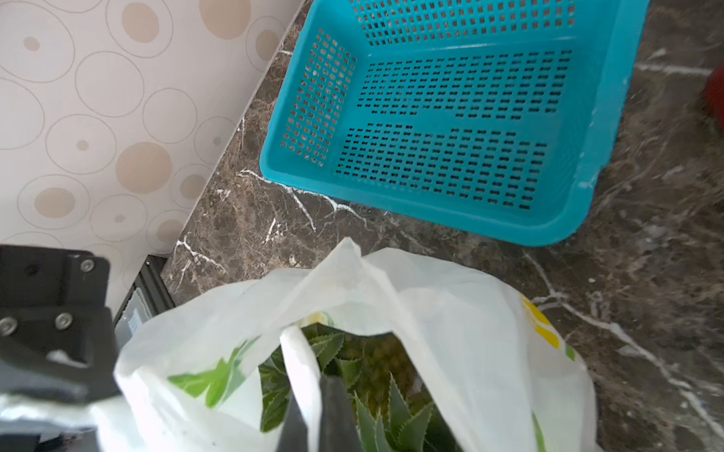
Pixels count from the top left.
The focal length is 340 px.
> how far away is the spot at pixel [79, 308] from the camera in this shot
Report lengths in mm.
approximately 154 millimetres
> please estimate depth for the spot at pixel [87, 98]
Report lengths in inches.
approximately 19.8 inches
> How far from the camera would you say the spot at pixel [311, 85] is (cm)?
approximately 46.0 centimetres
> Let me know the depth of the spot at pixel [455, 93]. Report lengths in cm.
approximately 43.1 centimetres
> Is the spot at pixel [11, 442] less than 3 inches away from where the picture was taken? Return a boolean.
false
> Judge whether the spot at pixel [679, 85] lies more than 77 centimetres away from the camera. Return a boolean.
false
